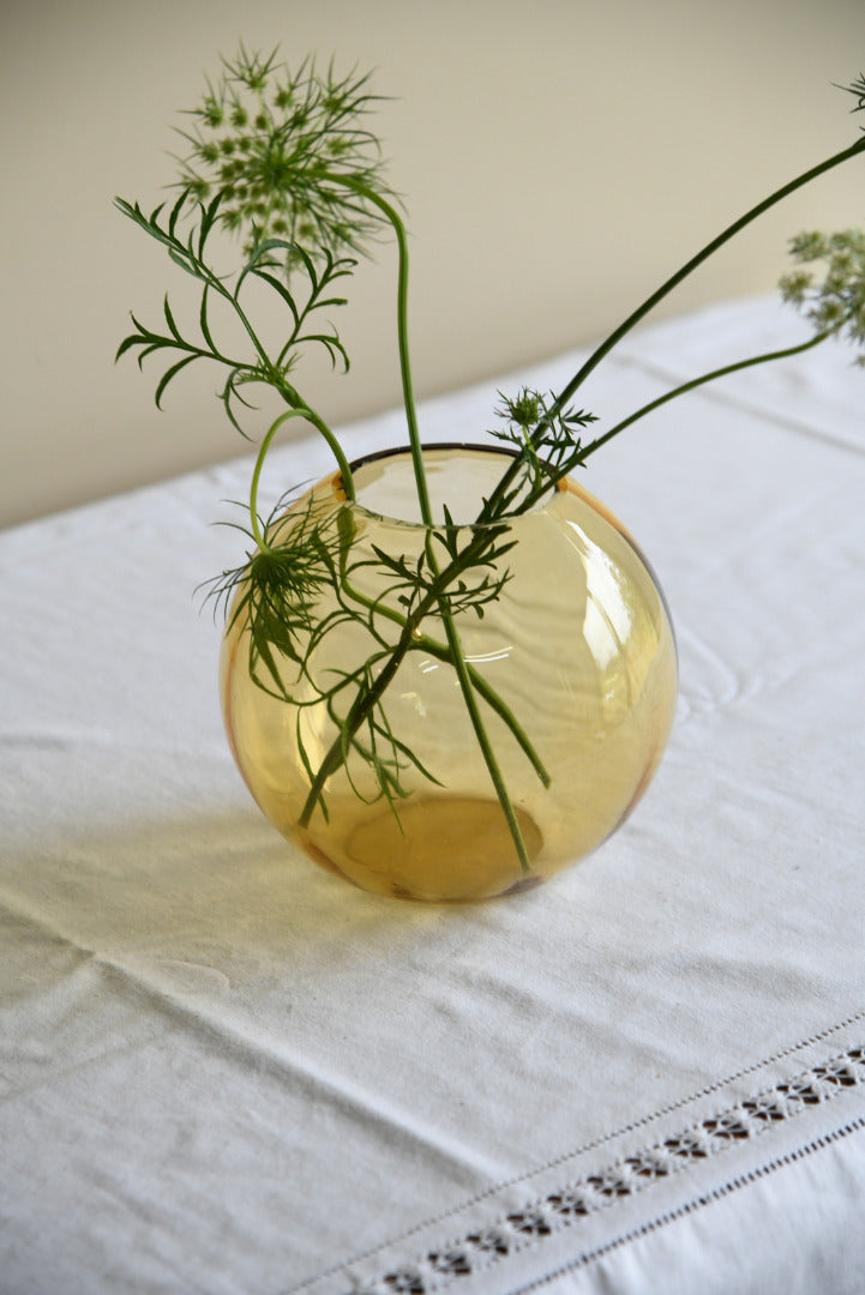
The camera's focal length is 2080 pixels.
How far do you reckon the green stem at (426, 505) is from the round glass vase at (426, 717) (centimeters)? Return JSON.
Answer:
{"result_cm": 7.4}
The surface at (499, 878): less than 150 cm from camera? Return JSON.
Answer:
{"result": true}
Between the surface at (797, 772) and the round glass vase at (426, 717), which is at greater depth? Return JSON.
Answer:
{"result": "surface at (797, 772)"}
